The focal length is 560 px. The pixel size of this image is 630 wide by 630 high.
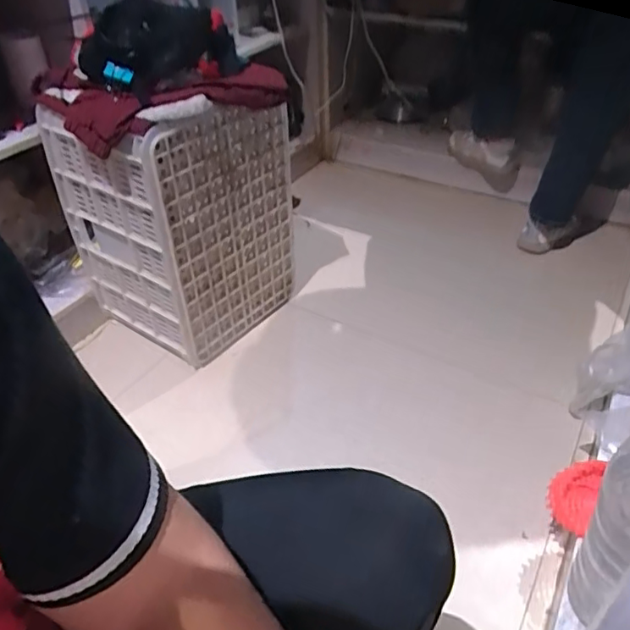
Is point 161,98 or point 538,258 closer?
point 161,98

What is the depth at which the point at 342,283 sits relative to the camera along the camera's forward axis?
1.399 m

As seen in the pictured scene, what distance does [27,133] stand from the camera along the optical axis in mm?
1021

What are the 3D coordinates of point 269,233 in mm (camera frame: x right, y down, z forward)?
(-96, -173, 1188)

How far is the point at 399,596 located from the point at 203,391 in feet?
2.718

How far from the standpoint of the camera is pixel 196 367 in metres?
1.178

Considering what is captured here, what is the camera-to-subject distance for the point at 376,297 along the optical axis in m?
1.309

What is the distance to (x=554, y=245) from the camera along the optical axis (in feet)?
4.417

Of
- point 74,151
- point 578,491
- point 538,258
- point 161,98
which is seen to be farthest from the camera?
point 538,258

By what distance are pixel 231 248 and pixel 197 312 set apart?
0.469ft

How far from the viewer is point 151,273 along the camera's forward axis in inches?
41.48

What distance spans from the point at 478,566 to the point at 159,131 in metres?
0.809

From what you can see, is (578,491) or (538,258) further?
(538,258)

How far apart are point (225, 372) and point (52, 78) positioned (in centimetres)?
63.0

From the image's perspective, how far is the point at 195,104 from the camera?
0.886m

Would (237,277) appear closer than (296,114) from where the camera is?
Yes

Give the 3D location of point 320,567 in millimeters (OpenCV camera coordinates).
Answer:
(4, 177, 393)

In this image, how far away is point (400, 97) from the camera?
184.0 cm

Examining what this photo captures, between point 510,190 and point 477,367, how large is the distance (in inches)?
22.31

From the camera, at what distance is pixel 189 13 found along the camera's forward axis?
945 mm

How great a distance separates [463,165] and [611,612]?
1.350 m

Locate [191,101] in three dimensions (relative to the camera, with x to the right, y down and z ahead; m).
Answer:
(-0.191, -0.332, 0.870)

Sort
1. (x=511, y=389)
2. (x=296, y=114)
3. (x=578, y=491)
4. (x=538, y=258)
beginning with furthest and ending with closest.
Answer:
(x=296, y=114)
(x=538, y=258)
(x=511, y=389)
(x=578, y=491)
